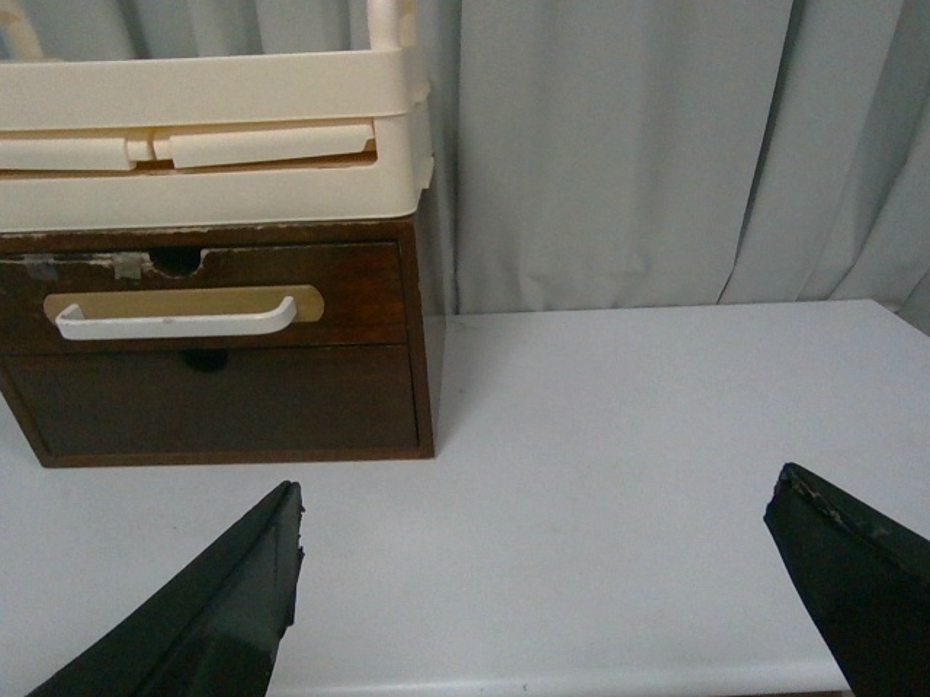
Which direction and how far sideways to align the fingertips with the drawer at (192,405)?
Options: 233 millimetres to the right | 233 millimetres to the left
233 millimetres to the left
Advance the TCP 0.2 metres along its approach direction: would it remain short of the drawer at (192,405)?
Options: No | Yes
Yes
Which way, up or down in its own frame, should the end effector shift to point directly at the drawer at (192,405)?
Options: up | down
down
